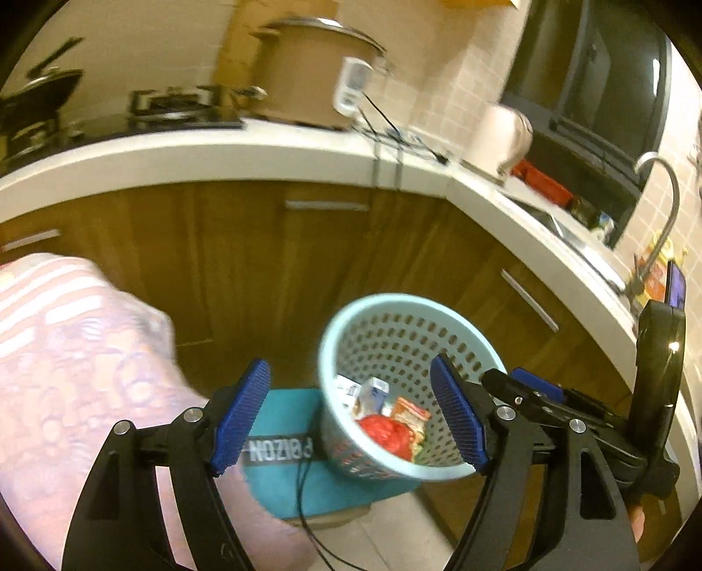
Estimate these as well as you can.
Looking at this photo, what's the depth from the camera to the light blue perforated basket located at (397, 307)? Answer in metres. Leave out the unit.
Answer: 0.404
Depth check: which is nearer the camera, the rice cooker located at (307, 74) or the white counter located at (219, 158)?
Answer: white counter
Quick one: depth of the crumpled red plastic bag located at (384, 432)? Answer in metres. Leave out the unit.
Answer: 0.356
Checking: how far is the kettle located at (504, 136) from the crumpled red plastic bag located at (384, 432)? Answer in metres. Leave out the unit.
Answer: 0.782
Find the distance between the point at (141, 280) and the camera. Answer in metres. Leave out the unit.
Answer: 0.335
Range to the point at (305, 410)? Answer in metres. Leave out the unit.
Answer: 0.480
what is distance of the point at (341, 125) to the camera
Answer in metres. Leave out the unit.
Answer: 0.486
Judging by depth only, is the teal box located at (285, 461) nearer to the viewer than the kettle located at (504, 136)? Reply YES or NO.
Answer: YES.
